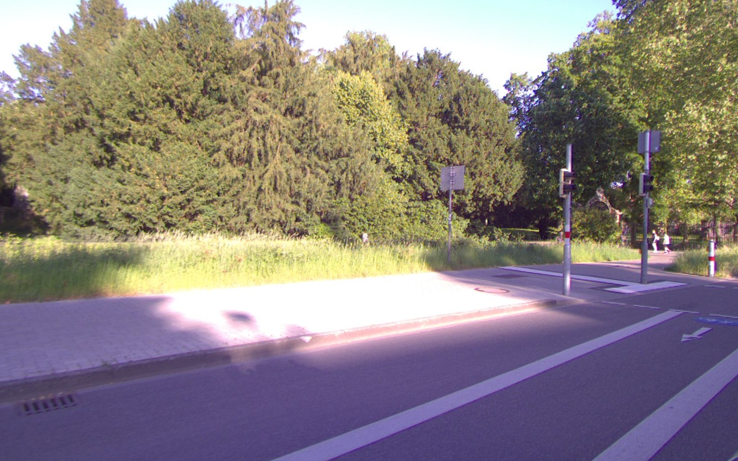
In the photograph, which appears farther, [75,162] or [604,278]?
[75,162]

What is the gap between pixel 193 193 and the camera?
2711cm

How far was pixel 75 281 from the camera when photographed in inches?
355

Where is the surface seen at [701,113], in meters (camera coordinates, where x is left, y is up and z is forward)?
(-16.29, 5.55, 24.40)

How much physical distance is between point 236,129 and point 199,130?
3158mm

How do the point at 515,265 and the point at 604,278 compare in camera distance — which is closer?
the point at 604,278

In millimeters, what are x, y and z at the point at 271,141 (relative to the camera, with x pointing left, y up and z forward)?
(6076, 5333, 30052)

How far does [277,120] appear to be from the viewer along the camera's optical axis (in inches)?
1199

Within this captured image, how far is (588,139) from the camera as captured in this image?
47059mm

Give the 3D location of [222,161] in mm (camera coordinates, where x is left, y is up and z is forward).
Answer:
(8974, 4059, 29273)

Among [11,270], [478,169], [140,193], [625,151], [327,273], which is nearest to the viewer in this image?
[11,270]

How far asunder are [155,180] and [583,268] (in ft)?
68.0

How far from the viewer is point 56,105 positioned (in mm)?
31995

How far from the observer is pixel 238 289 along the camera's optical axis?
401 inches

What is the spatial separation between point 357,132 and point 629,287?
21.7m

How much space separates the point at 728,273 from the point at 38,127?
38.7 m

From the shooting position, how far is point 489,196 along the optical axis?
3768cm

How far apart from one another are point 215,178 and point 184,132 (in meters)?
3.24

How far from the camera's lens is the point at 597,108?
44.9 metres

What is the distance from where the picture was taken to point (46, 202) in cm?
3175

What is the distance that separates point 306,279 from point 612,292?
7426mm

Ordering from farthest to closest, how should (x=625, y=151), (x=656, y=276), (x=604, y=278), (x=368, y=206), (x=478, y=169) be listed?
(x=625, y=151) → (x=478, y=169) → (x=368, y=206) → (x=656, y=276) → (x=604, y=278)

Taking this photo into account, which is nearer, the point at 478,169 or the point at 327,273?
the point at 327,273
